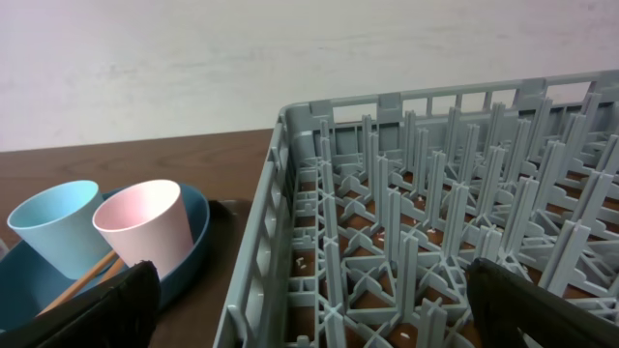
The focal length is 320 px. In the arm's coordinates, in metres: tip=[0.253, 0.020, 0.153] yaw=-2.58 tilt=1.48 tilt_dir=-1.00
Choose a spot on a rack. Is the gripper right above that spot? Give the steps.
Rack: at (291, 127)
Going straight down, the gripper lands: below the picture
Offset right in the picture ≈ -0.033 m
Offset up in the picture ≈ 0.343 m
Picture right, in the arm's axes = (cos(yaw), sin(yaw)) = (cos(-2.58), sin(-2.58)) = (-0.846, -0.533)
Picture up, in the arm's axes = (-sin(yaw), cos(yaw)) = (0.533, -0.846)
Move = offset right × picture right + offset up × picture up = -0.033 × (-0.846, -0.533) + 0.343 × (0.533, -0.846) = (0.211, -0.273) m
Goal = tip + move = (0.253, 0.020) + (0.211, -0.273) = (0.464, -0.253) m
Length of the move = √(0.211² + (-0.273)²) = 0.345 m
Lined up (within 0.02 m)? 0.345 ≥ 0.02, so no
